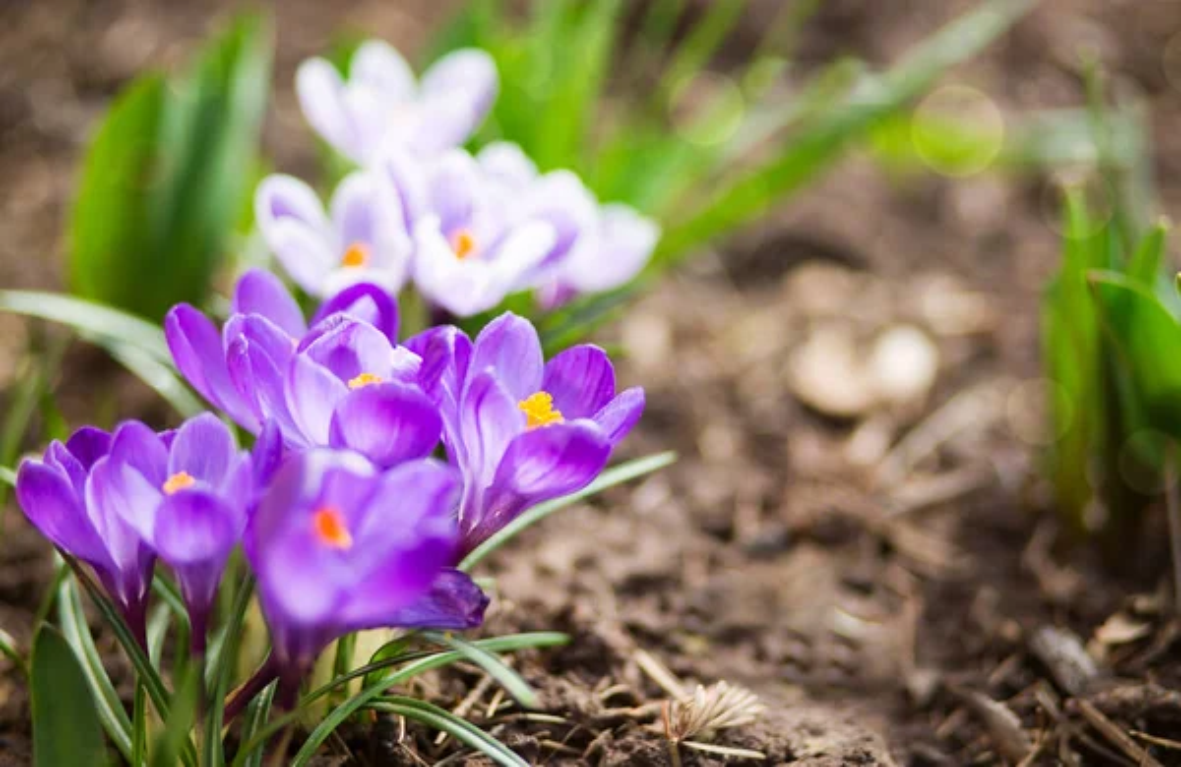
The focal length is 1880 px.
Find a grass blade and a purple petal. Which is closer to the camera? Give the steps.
Grass blade: at (567, 500), depth ≈ 44.2 cm
Purple petal: at (540, 472), depth ≈ 38.2 cm
Comparison: 38.2 < 44.2
Closer to the camera: purple petal
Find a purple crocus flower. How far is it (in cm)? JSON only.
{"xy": [355, 555], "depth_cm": 35.4}
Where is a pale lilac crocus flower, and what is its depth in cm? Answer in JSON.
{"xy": [396, 101], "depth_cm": 53.2}
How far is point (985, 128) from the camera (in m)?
0.770
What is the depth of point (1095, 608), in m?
0.523
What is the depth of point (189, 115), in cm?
58.5
